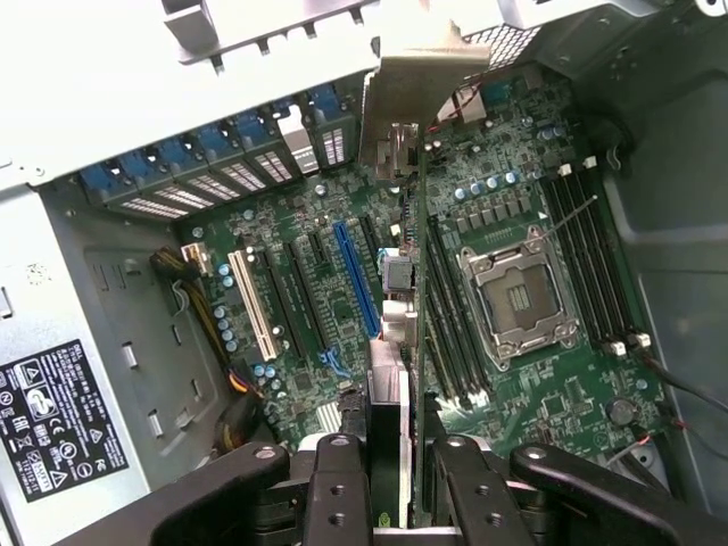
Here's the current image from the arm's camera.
<question>Compute the depth of the spot at pixel 102,81 in camera coordinates.</question>
<answer>About 360 mm</answer>
<question>Compute the depth of the CPU socket near 519,297 in camera coordinates.</question>
<answer>About 352 mm</answer>
<question>Compute the depth of the motherboard near 512,204 in camera coordinates.</question>
<answer>About 346 mm</answer>
<question>Compute the depth of the spot at pixel 329,325 in camera coordinates.</question>
<answer>About 352 mm</answer>
<question>Compute the depth of the spot at pixel 501,412 in camera coordinates.</question>
<answer>About 357 mm</answer>
